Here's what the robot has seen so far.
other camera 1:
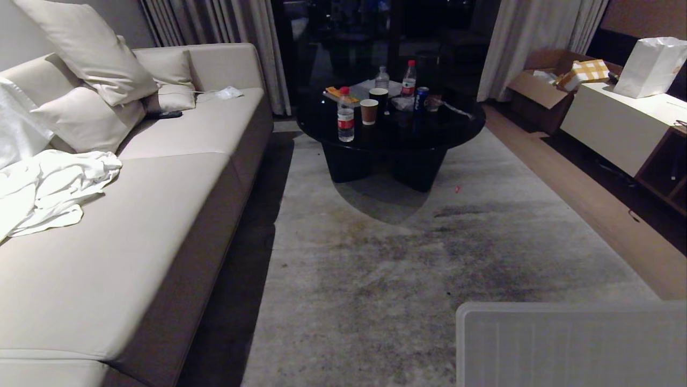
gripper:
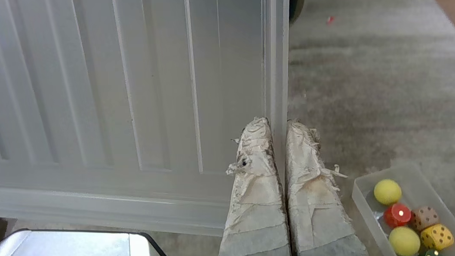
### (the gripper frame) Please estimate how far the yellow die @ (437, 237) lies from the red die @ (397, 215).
9.4 cm

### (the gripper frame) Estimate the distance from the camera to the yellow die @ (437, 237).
63.3 cm

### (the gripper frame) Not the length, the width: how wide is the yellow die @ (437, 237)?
6.7 cm

